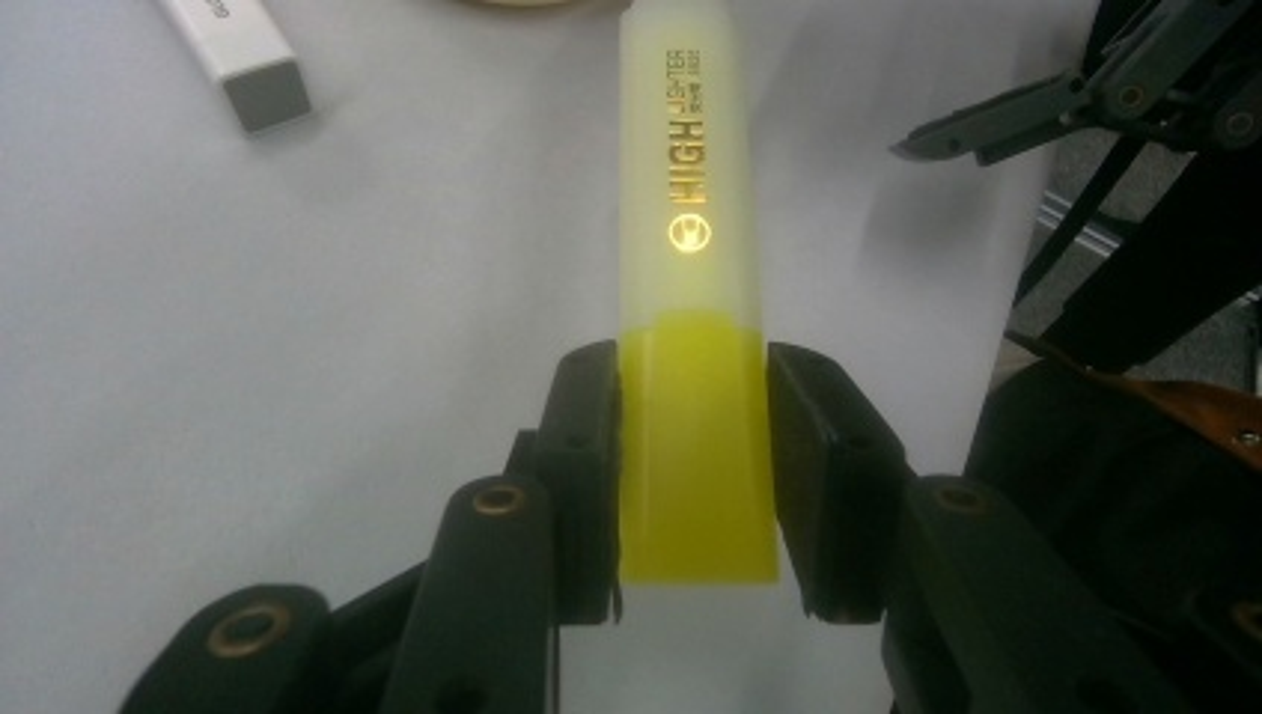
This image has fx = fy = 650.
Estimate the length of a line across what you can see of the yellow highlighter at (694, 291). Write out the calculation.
Actual size ≈ 1.9 cm
Edge pixels: (623, 291), (757, 291)
Size in pixels = 757 − 623 = 134 px
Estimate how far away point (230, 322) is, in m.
0.140
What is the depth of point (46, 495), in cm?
12.0
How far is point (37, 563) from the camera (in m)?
0.115
